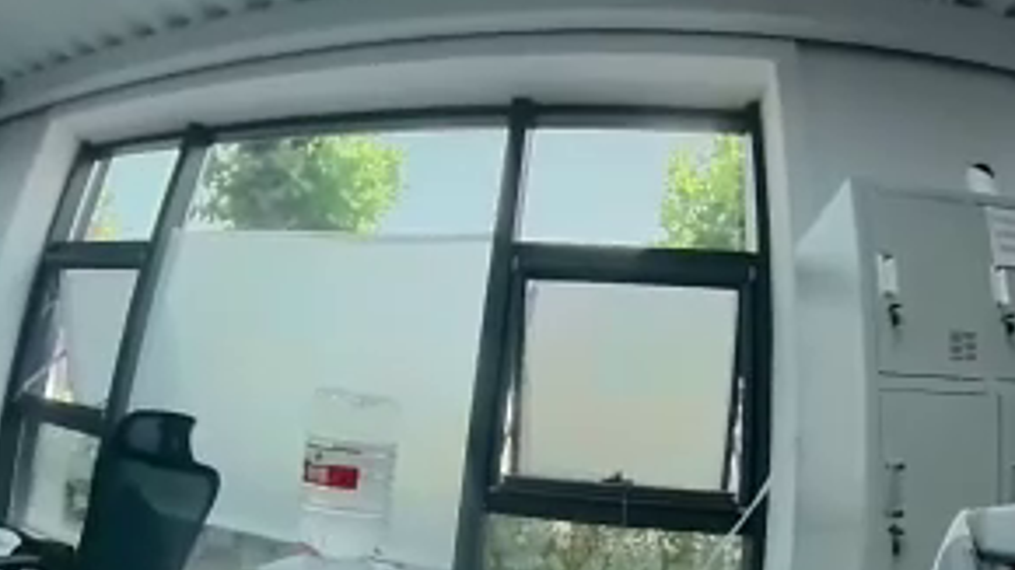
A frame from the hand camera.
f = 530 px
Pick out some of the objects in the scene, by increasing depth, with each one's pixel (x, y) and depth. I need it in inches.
1. grey metal locker: [929, 260], 42.8 in
2. clear plastic bottle: [351, 445], 51.9 in

